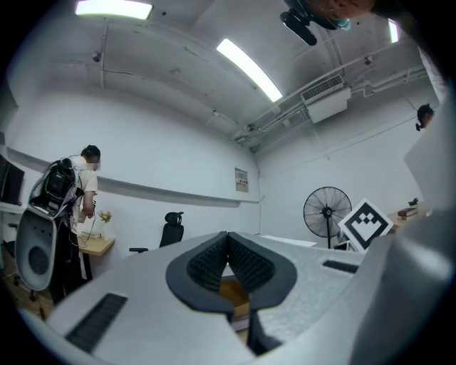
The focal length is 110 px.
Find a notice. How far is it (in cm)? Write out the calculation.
Pixel: (242, 180)
Edge pixels: (241, 170), (241, 192)
Span in pixels = 192 - 170 = 22 px
Actual span ≈ 55.3 cm
Distance from the camera = focal length × actual span / span in pixels = 110 × 55.3 / 22 = 276.5 cm
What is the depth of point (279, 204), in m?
2.375
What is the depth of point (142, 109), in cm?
133.4
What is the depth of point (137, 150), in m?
1.231
